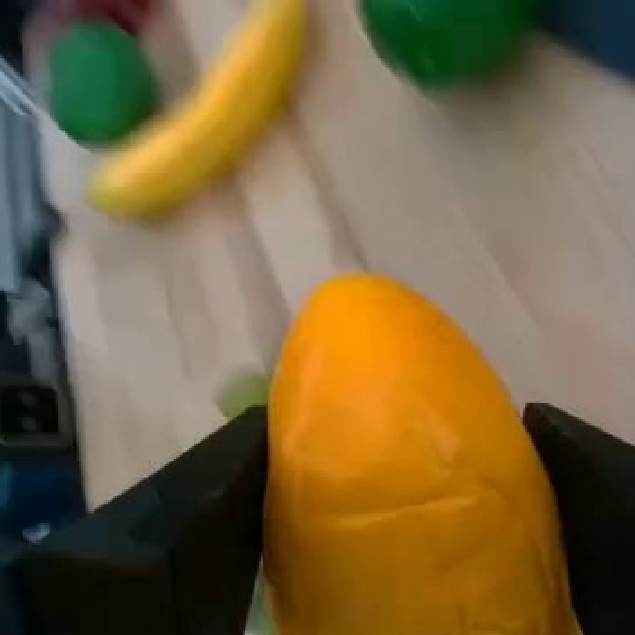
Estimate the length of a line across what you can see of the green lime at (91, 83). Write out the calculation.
Actual size ≈ 6.6 cm
Endpoints: (49, 105), (144, 57)
Size in the image = √((144 - 49)² + (105 - 57)²) = 106 px
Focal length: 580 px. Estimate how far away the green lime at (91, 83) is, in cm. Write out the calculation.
Distance = focal length × actual size / size in the image = 580 × 6.6 / 106 = 36.1 cm
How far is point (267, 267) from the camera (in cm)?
28.8
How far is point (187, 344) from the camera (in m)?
0.316
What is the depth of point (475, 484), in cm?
7.9
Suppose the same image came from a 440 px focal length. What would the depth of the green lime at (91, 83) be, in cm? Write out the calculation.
Distance = focal length × actual size / size in the image = 440 × 6.6 / 106 = 27.4 cm
